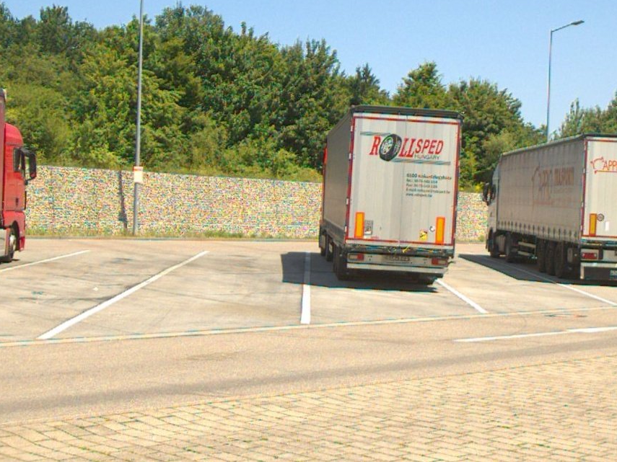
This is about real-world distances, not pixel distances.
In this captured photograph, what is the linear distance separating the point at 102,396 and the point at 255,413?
2103 mm

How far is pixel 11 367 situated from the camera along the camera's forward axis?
12266 millimetres

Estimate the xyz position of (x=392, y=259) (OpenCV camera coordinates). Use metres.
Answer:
(1.94, 0.63, 26.95)

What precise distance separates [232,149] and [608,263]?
27284 mm

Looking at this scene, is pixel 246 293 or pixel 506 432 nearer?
pixel 506 432

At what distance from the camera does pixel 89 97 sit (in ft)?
169

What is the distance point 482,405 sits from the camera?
9398mm

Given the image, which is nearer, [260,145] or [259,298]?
[259,298]

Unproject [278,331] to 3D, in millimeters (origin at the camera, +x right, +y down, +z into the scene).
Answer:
(-447, 1448, 17576)

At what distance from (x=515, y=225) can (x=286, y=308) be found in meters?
21.6

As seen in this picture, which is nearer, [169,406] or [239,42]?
[169,406]

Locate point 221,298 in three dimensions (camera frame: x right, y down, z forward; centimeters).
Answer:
(-169, 124, 2274)

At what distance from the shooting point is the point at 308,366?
41.4ft

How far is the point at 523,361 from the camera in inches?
530

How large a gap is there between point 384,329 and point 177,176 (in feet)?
111

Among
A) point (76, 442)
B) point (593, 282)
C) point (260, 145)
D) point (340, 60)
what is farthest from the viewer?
point (340, 60)

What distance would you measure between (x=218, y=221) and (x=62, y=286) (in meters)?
28.5

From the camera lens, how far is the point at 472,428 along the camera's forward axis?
8.25 metres

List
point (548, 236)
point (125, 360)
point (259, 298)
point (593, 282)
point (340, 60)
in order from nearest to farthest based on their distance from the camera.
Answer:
point (125, 360) < point (259, 298) < point (593, 282) < point (548, 236) < point (340, 60)

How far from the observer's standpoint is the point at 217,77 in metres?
57.2

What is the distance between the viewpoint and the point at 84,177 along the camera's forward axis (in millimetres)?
47279

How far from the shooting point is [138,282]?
83.1 ft

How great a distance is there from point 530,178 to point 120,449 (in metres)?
33.2
